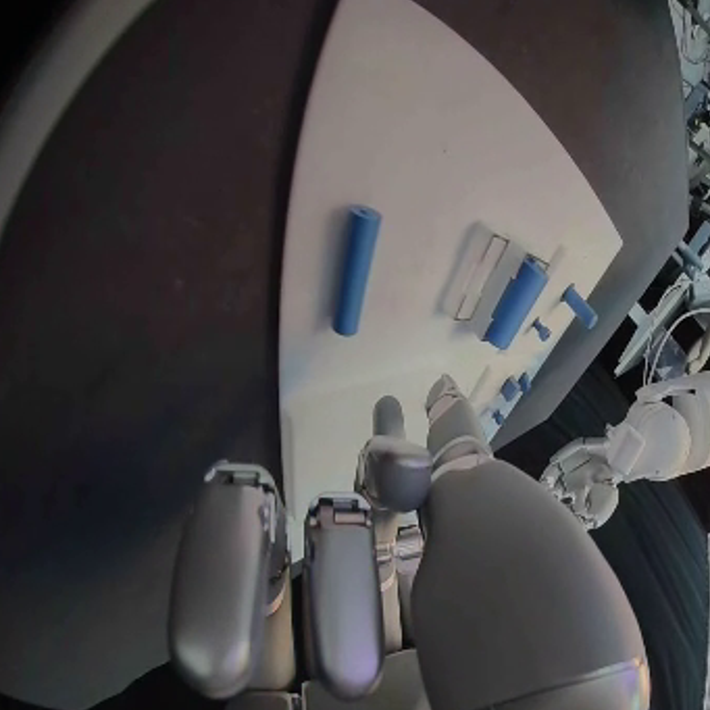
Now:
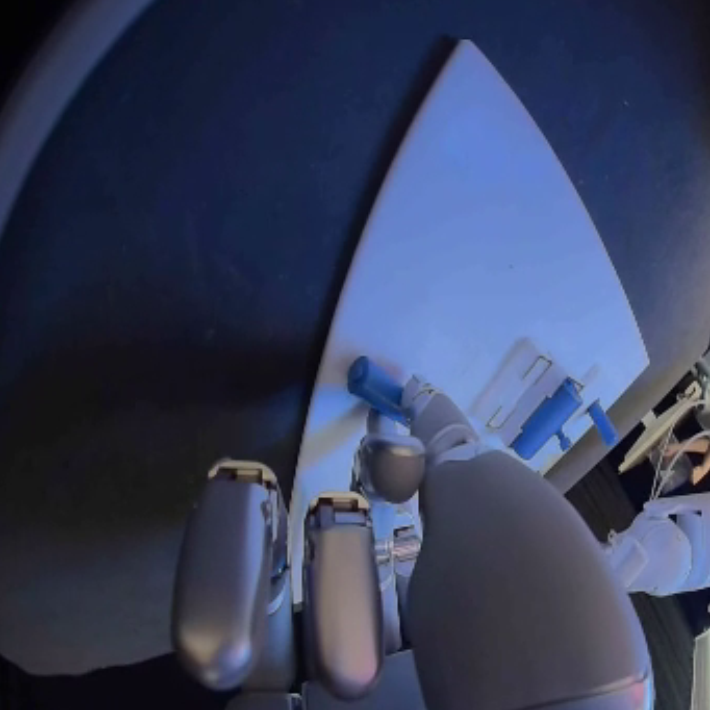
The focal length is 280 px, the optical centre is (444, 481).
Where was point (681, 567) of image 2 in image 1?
[681, 448]
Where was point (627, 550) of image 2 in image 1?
[623, 436]
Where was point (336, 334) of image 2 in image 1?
[289, 251]
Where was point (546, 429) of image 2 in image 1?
[517, 311]
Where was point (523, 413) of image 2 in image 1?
[491, 300]
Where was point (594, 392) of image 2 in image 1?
[566, 275]
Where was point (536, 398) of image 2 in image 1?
[500, 282]
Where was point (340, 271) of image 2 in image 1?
[283, 194]
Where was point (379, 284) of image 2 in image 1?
[321, 195]
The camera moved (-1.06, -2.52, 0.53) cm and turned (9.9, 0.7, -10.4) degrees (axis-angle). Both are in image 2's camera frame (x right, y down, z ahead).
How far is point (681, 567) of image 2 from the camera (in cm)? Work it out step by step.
Same point in image 1: (681, 448)
Lens distortion: too large to triangulate
Depth by eye ≈ 29.4 cm
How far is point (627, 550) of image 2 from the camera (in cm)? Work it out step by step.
Same point in image 1: (623, 436)
Lens distortion: too large to triangulate
Depth by eye ≈ 32.0 cm
